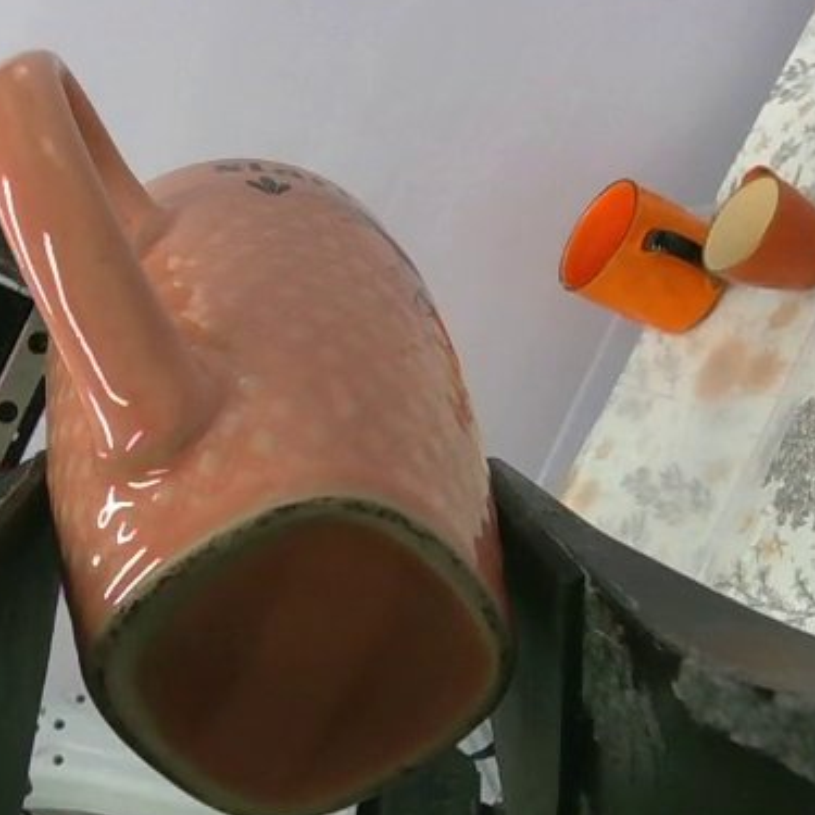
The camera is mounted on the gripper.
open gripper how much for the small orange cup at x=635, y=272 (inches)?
The small orange cup at x=635, y=272 measures 4.4 inches across.
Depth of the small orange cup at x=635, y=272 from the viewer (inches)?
From the viewpoint of this photo, the small orange cup at x=635, y=272 is 24.8 inches away.
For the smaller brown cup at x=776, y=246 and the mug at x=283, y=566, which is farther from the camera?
Between the mug at x=283, y=566 and the smaller brown cup at x=776, y=246, the one that lies farther from the camera is the smaller brown cup.
